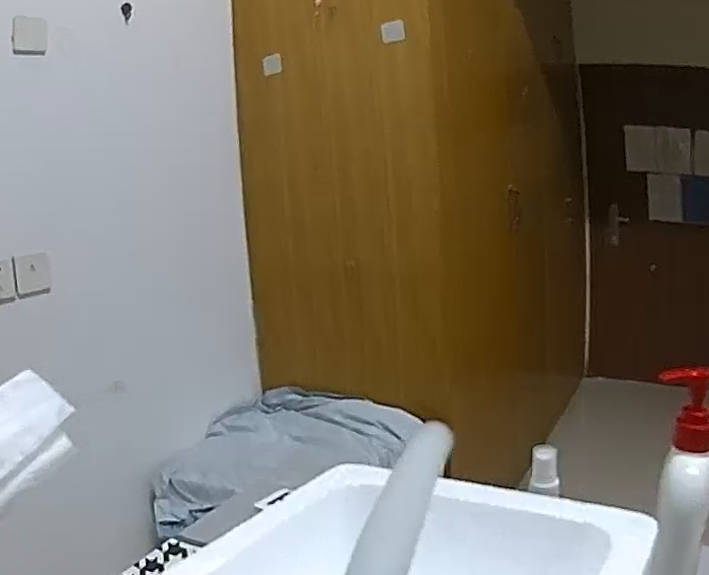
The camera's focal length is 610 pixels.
the surface at 499,401 z distance from camera:
1.96 m
the surface at 608,570 camera distance:
0.20 m
farthest of the surface at 638,198 and the surface at 227,323:
The surface at 638,198
depth of the surface at 507,339:
2.01 m
camera-to-surface at 280,165 distance:
1.67 m
depth of the surface at 171,149:
1.49 m
